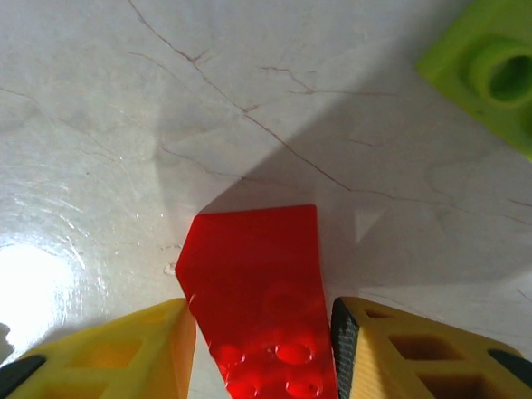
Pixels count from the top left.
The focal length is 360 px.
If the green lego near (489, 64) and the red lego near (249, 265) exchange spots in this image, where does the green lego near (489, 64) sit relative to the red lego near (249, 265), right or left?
Left.

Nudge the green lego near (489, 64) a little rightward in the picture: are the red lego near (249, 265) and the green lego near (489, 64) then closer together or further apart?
Further apart.

